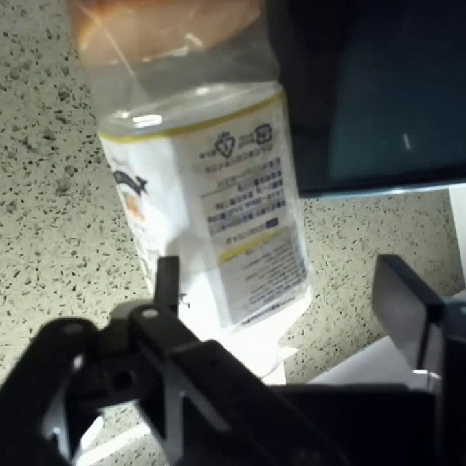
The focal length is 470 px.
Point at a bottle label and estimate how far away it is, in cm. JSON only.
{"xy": [204, 173], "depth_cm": 13.9}
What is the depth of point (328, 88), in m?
0.17
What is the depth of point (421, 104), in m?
0.14
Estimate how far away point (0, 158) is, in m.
0.28
